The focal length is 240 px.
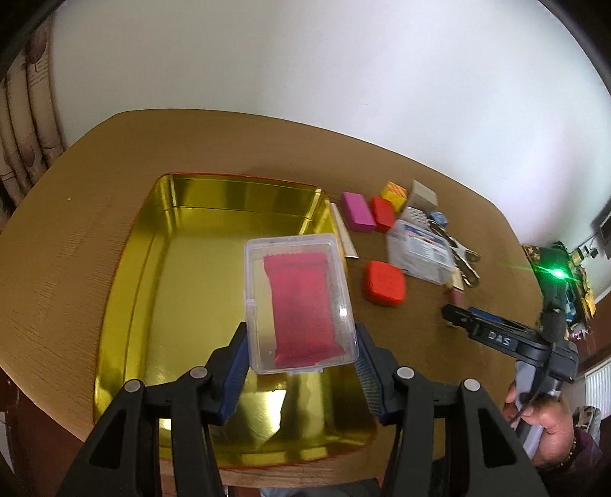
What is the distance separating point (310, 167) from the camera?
1.132 feet

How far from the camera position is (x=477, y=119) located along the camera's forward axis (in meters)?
0.392

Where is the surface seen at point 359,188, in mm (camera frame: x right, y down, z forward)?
(87, -113, 347)

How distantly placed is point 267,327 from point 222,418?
0.044 m

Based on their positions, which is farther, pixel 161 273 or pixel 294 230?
pixel 294 230

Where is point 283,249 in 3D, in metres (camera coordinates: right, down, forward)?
(-0.010, -0.005, 0.113)

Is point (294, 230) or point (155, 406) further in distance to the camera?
point (294, 230)

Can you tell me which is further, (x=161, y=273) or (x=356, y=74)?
(x=356, y=74)

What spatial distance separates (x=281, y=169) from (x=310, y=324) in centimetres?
27.8

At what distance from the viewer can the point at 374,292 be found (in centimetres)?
23.1

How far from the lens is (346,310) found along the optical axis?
4.05 inches

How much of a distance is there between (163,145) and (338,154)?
0.307 meters

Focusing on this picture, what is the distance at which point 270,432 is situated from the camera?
0.487 ft

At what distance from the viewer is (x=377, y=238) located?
29.5 centimetres

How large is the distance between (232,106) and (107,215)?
14.97 inches

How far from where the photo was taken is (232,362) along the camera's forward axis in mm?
81

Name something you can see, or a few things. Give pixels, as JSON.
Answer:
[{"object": "clear case", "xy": [298, 302]}, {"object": "gold tin", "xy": [138, 268]}]

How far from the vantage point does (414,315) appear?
0.237 meters
